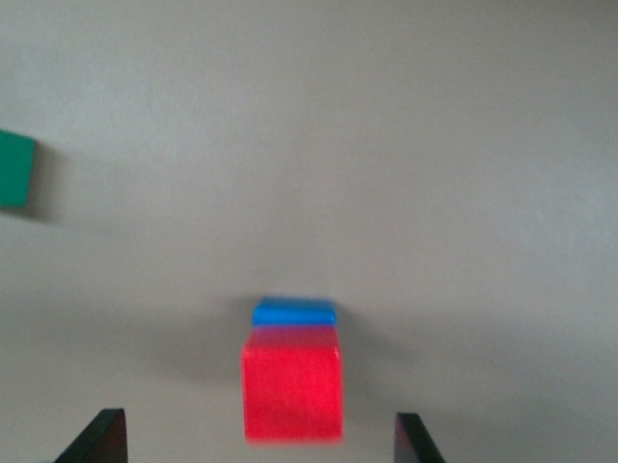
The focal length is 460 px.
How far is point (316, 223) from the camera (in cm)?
31.3
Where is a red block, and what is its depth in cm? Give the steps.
Pixel: (293, 386)
Opposite edges: (243, 384), (341, 384)
Size in the image = 341 - 243 = 98 px
Real size: about 4.6 cm
Depth = focal length * real size / size in the image = 460 * 4.6 / 98 = 21.6 cm
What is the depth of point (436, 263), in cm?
31.2
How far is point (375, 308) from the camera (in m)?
0.317
